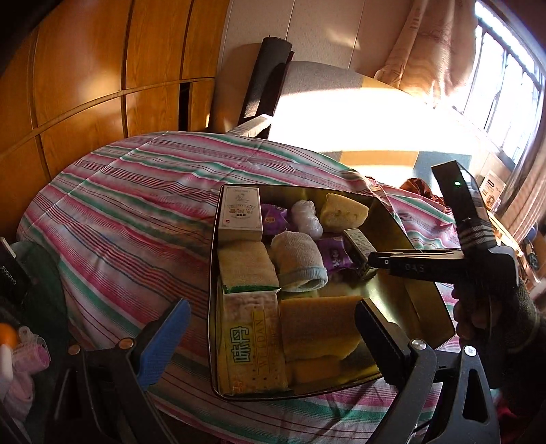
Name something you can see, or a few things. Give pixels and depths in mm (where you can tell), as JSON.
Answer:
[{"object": "sunlit window", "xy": [505, 85]}, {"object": "striped cover", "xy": [137, 211], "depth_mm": 298}, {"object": "gold metal tin", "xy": [423, 307], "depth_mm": 226}, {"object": "rolled sock", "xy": [297, 261], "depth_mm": 225}, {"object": "cracker pack", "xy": [251, 342], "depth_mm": 160}, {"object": "small green-and-white box", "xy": [358, 244], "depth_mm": 276}]

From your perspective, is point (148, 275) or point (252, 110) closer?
point (148, 275)

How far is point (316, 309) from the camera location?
0.561 feet

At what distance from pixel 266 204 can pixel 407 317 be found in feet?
0.903

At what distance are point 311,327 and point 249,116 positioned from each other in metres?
1.121

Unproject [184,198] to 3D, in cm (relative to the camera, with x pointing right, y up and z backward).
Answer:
(-15.2, 7.0, -33.9)

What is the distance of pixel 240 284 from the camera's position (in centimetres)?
19.7

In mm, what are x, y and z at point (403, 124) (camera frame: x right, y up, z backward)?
(640, 555, -755)

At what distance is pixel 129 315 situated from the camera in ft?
0.589

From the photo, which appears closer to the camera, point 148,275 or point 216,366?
point 216,366

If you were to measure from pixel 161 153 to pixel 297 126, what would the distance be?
0.700 m

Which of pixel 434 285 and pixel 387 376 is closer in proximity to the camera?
pixel 387 376

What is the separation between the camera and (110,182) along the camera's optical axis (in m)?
0.345

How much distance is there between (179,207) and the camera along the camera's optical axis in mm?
320

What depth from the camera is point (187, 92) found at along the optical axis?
835 mm

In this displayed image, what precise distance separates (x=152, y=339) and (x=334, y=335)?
0.141 meters

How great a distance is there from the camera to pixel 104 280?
0.199 m

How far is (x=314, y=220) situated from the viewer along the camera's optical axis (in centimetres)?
28.8
